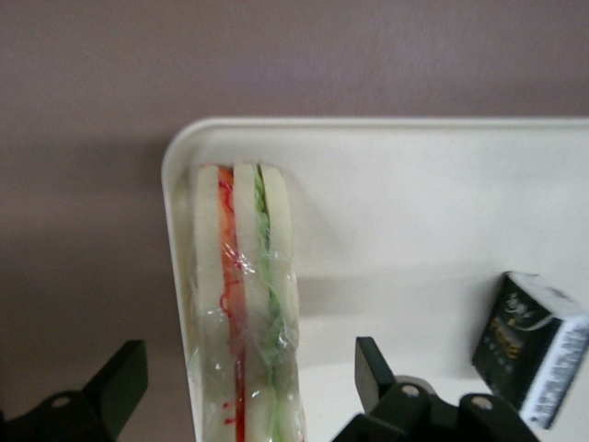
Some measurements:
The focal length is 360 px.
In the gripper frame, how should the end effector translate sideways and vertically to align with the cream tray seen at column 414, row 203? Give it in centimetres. right 8.5 and up 5.6
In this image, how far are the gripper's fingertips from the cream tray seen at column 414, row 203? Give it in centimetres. 12.1
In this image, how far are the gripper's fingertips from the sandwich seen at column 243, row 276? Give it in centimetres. 3.2
